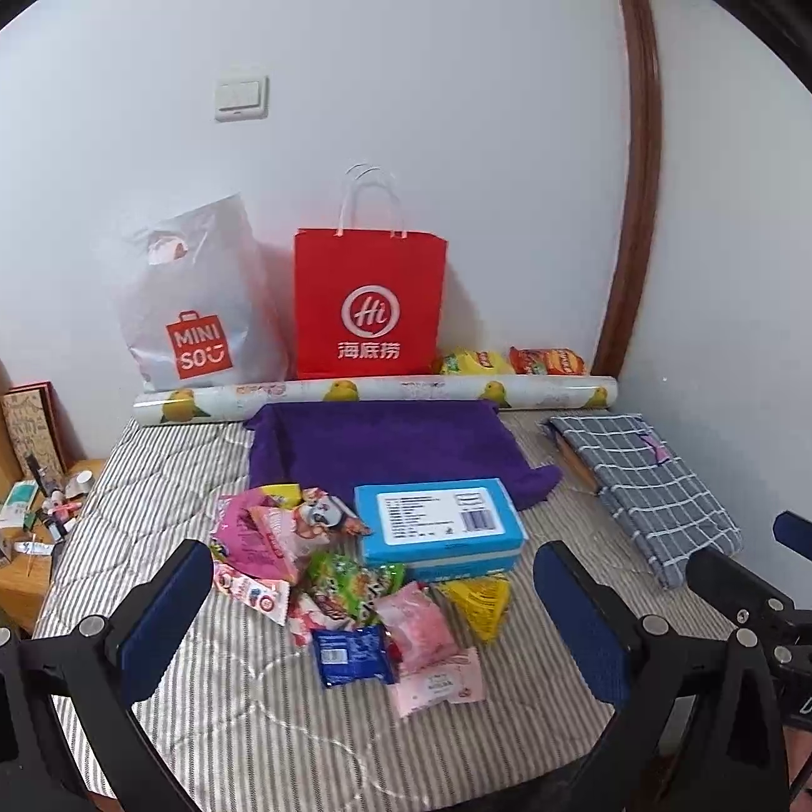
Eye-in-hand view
Question: Does the blue box at pixel (440,522) measure wider than 6 cm across? Return a boolean.
Answer: True

Question: Distance of the snack packets at pixel (356,588) from the lens? [centimetres] Number only.
Answer: 28

Question: I'm wondering how far the snack packets at pixel (356,588) is from the blue box at pixel (440,522). [centimetres] Number only.
Answer: 11

